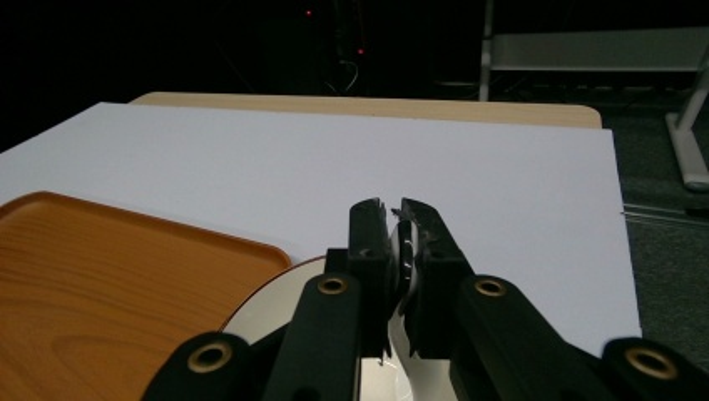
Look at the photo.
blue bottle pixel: blue bottle not found
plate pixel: (x=276, y=304)
